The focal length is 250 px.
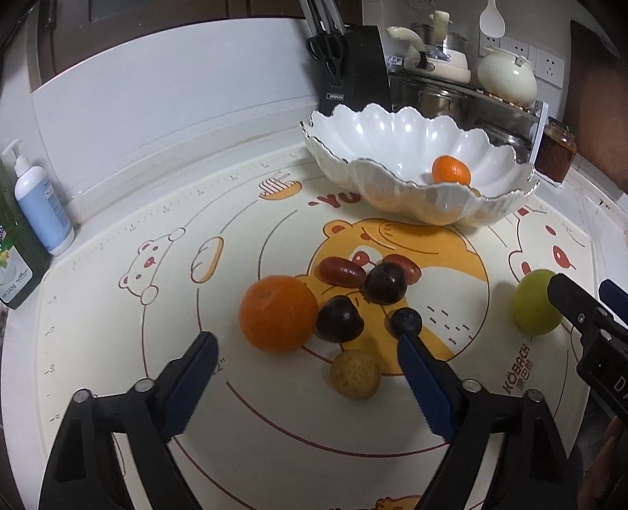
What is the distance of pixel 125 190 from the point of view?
12.22 inches

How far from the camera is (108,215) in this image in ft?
0.913

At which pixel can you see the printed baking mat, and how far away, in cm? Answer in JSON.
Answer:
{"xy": [269, 438], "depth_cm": 10.6}

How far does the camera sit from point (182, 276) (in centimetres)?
19.0

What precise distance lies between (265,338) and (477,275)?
0.579ft

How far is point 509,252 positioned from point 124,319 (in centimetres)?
36.1

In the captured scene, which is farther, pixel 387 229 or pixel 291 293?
pixel 387 229

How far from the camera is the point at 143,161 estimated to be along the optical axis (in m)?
0.312

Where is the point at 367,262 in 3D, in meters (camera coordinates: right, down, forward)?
(0.042, 0.006, 0.196)

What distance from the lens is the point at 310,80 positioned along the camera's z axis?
1.462 ft

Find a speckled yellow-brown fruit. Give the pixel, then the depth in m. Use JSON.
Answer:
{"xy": [354, 374], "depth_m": 0.113}

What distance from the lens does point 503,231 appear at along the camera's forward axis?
0.226 meters

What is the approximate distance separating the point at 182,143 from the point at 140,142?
72 millimetres

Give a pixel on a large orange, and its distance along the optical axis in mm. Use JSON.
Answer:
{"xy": [278, 313], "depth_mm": 124}

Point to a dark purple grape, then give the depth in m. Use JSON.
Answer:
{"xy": [340, 318], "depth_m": 0.136}

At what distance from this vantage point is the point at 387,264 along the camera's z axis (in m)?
0.163

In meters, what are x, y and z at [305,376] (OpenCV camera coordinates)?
(-0.005, 0.069, 0.133)

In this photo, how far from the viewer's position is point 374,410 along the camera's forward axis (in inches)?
4.56

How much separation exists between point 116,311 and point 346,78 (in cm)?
49.2

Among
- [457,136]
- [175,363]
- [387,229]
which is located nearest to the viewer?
[175,363]

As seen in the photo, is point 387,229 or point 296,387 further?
point 387,229
